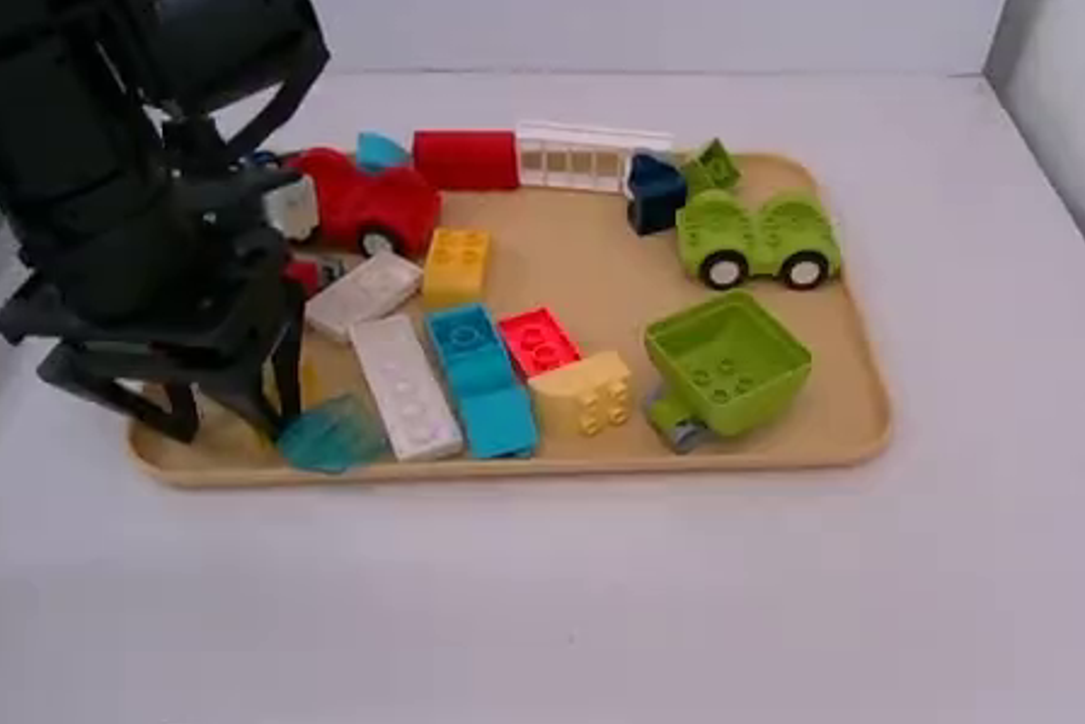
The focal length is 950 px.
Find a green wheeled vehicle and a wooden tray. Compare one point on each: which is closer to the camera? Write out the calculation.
Green wheeled vehicle: at (732, 369), depth ≈ 48.7 cm
Wooden tray: at (565, 255), depth ≈ 57.7 cm
Depths: 48.7 < 57.7
Answer: green wheeled vehicle
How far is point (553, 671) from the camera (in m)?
0.399
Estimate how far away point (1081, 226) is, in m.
0.677
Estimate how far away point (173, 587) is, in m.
0.412
